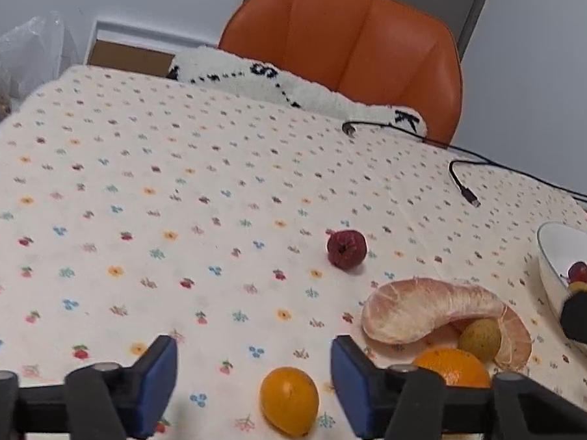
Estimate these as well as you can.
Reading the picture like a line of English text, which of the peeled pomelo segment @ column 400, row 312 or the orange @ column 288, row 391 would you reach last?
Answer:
the peeled pomelo segment
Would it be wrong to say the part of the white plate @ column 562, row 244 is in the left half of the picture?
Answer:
yes
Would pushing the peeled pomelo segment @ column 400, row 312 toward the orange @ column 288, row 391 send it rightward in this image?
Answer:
no
